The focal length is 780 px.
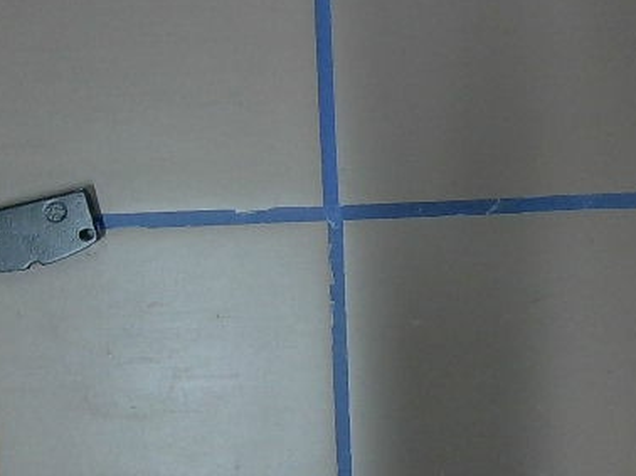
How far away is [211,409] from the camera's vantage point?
1.711ft

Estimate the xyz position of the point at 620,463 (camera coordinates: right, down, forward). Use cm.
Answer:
(20.3, 15.1, 51.5)

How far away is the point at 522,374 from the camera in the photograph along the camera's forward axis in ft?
1.680

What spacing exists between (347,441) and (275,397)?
5.7 cm

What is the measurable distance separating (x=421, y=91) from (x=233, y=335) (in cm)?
20.0

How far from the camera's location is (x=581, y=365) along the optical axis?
51.0cm

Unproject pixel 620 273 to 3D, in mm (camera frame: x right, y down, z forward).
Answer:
(197, 23, 504)

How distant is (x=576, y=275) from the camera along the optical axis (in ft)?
1.656

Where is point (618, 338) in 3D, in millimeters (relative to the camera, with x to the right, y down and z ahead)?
(198, 67, 508)

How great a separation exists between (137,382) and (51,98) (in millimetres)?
193

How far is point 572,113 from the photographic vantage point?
0.495 metres

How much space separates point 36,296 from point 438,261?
10.42 inches

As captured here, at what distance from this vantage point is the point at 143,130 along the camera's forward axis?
506 millimetres

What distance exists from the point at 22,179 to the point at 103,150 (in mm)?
56

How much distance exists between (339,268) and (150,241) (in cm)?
12.4

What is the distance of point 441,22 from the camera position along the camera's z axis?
49.3cm

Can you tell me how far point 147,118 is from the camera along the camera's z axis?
0.505m

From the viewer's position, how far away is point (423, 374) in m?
0.514
